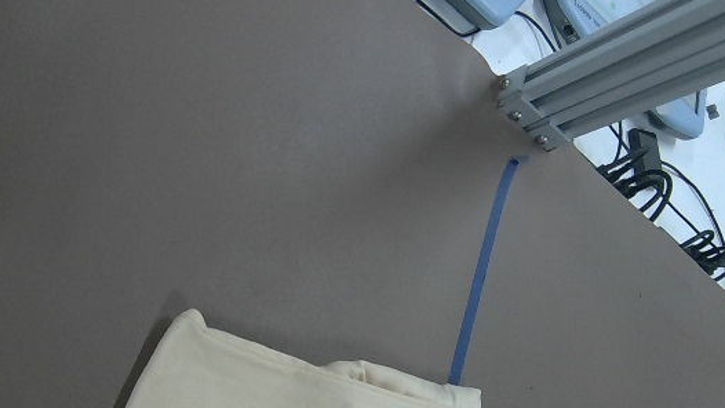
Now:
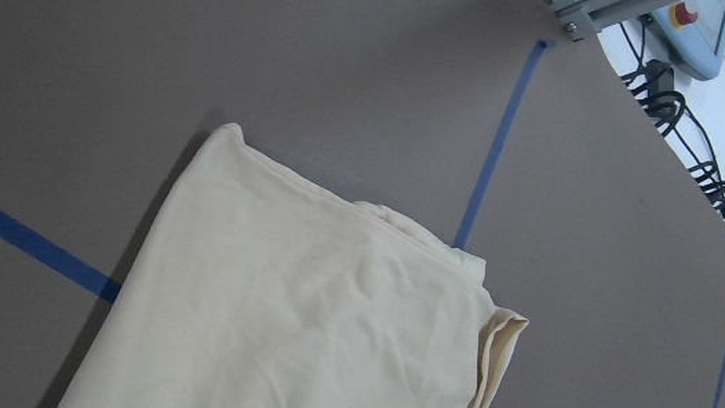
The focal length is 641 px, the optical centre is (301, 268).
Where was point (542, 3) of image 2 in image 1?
[508, 121]
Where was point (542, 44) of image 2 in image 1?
[514, 162]
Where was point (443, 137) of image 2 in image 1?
[420, 274]
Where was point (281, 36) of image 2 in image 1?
[240, 207]
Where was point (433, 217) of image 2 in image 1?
[419, 360]
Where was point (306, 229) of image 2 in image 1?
[283, 403]
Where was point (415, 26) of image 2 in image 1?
[380, 168]
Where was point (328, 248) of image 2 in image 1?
out of view
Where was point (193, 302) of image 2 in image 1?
out of view
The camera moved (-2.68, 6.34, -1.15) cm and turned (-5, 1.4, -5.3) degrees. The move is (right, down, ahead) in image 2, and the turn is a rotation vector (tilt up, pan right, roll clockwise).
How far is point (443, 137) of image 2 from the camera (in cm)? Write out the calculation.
In image 1: (420, 274)
Lens distortion: small
Corrected for the turn = (420, 274) rotated by (5, -1.4, 5.3) degrees = (406, 228)
Disparity in y = 228 - 137 = 91 px
Pixels from centre = 228 - 268 = -40 px
Depth = (focal length * move down - pixels from centre * move ahead) / disparity = (641 * 6.34 - (-40) * (-1.15)) / 91 = (4063.94 - 46) / 91 = 4017.94 / 91 = 44.2 cm
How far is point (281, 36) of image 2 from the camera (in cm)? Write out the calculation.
In image 1: (240, 207)
Lens distortion: small
Corrected for the turn = (240, 207) rotated by (5, -1.4, 5.3) degrees = (232, 144)
Disparity in y = 144 - 36 = 108 px
Pixels from centre = 144 - 268 = -124 px
Depth = (focal length * move down - pixels from centre * move ahead) / disparity = (641 * 6.34 - (-124) * (-1.15)) / 108 = (4063.94 - 142.6) / 108 = 3921.34 / 108 = 36.3 cm
